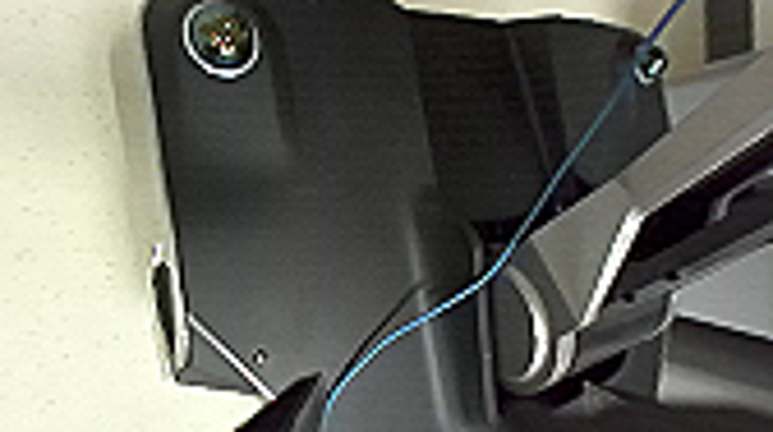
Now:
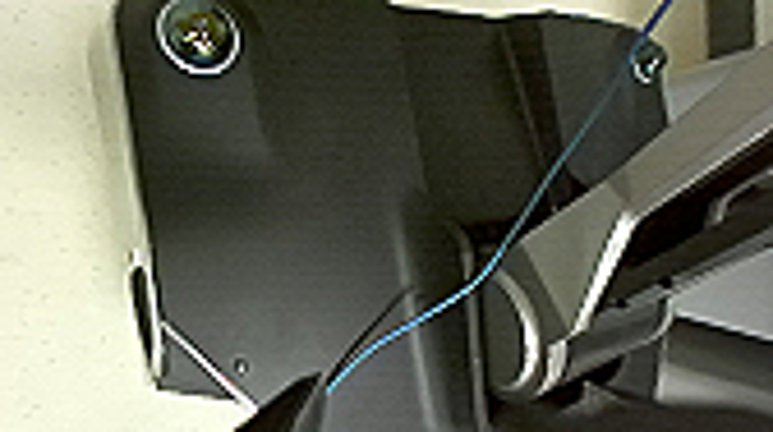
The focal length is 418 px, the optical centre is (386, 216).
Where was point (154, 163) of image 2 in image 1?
[178, 161]
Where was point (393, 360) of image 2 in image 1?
[405, 354]
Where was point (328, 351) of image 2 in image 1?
[344, 343]
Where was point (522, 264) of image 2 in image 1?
[531, 259]
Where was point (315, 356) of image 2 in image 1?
[330, 347]
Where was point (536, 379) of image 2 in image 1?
[545, 370]
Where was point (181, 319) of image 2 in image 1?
[205, 311]
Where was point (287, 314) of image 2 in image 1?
[304, 308]
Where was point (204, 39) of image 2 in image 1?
[227, 43]
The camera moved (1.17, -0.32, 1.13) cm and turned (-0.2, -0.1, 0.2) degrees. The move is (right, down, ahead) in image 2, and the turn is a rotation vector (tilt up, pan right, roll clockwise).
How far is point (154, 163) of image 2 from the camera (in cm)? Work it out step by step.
Same point in image 1: (178, 161)
Lens distortion: small
Corrected for the turn = (178, 161) rotated by (0.2, 0.1, -0.2) degrees = (179, 160)
Shift in x = 179 - 154 = 25 px
Pixels from centre = 179 - 386 = -207 px
Depth = (focal length * move right - pixels from centre * move ahead) / shift = (418 * 1.17 - (-207) * 1.13) / 25 = (489.06 - (-233.91)) / 25 = 722.97 / 25 = 28.9 cm
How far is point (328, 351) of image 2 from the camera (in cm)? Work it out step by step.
Same point in image 1: (344, 343)
Lens distortion: small
Corrected for the turn = (344, 343) rotated by (0.2, 0.1, -0.2) degrees = (345, 342)
Shift in x = 345 - 328 = 17 px
Pixels from centre = 345 - 386 = -41 px
Depth = (focal length * move right - pixels from centre * move ahead) / shift = (418 * 1.17 - (-41) * 1.13) / 17 = (489.06 - (-46.33)) / 17 = 535.39 / 17 = 31.5 cm
